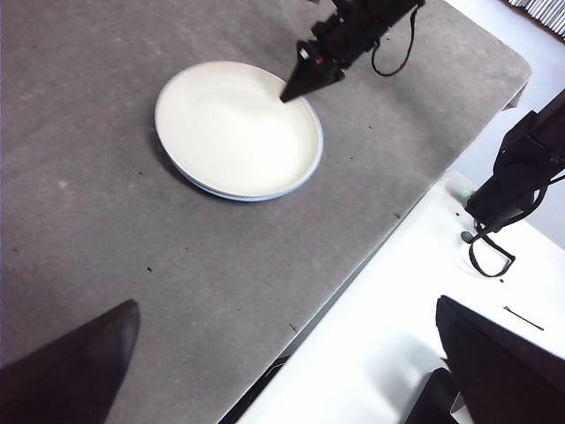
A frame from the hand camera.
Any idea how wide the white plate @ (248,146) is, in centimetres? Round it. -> roughly 22 centimetres
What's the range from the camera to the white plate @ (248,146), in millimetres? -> roughly 528 millimetres
